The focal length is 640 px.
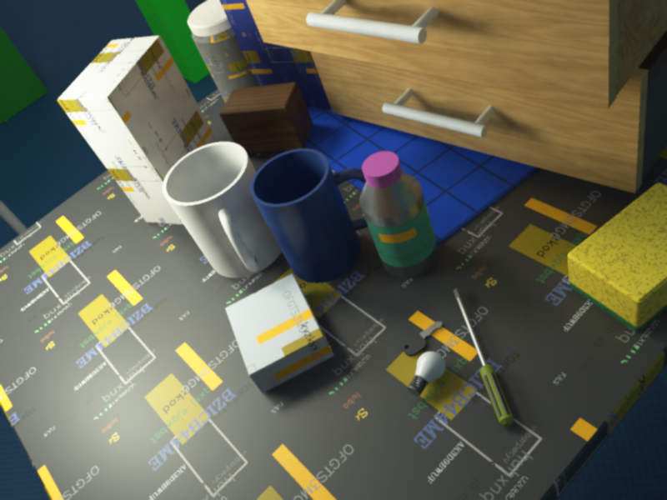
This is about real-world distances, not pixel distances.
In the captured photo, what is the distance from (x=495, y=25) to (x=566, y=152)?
0.541 ft

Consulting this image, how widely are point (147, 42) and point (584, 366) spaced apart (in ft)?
1.672

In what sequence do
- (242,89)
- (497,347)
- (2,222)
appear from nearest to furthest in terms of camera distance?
1. (497,347)
2. (242,89)
3. (2,222)

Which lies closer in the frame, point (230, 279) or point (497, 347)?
point (497, 347)

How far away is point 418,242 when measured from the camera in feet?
1.805

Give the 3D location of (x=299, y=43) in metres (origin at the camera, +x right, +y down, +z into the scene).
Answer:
(-0.032, -0.198, 0.617)

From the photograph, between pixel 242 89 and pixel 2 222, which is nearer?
pixel 242 89

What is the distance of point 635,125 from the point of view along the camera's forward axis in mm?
501

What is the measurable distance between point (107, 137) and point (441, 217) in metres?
0.342

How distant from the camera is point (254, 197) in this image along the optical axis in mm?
555

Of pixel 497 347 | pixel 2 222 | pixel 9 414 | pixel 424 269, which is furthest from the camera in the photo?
pixel 2 222

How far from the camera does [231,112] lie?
0.734m

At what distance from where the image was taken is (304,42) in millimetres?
611

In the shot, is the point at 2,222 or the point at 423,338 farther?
the point at 2,222

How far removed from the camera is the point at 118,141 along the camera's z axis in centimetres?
64.8

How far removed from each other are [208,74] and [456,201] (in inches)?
89.35

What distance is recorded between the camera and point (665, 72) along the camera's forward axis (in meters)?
0.511

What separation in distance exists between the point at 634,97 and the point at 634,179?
0.277ft

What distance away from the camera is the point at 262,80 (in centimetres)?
79.9

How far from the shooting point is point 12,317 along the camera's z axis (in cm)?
71.2

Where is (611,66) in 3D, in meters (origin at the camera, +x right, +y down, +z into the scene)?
(0.181, -0.120, 0.420)

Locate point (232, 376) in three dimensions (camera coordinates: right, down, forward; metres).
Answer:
(-0.089, 0.111, 0.568)

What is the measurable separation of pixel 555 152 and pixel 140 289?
0.435 metres
